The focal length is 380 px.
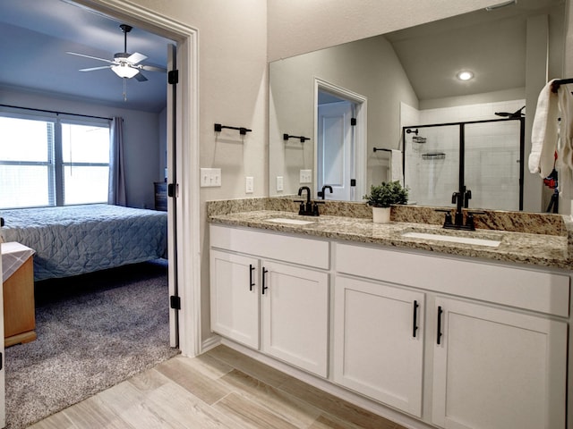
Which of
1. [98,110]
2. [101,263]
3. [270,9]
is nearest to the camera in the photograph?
[270,9]

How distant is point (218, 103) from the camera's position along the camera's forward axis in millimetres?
2320

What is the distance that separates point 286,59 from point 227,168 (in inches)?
33.9

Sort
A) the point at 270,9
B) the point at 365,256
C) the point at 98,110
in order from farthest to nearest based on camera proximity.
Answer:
the point at 98,110 > the point at 270,9 > the point at 365,256

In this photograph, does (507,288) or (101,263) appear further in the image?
(101,263)

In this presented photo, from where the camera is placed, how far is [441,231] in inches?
72.1

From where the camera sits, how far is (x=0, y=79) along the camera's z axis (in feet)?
16.5

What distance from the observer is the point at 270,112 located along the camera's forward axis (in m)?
2.68

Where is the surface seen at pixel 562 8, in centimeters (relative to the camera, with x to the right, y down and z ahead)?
(119, -89, 163)

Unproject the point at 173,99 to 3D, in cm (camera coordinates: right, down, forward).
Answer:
(-67, -68, 223)

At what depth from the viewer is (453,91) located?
6.42 ft

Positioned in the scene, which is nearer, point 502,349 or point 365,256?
point 502,349

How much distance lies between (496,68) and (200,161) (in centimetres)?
163

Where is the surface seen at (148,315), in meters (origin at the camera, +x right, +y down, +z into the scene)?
(-1.08, 0.79, 2.95)

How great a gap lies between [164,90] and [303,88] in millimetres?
4525

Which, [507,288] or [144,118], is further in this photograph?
[144,118]

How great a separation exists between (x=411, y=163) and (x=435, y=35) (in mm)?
675

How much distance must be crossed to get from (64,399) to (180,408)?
1.91 ft

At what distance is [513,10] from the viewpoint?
1.76 metres

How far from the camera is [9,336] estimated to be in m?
2.41

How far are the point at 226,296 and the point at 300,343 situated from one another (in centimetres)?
57

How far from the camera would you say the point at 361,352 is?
1696 mm

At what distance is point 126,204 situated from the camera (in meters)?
6.71
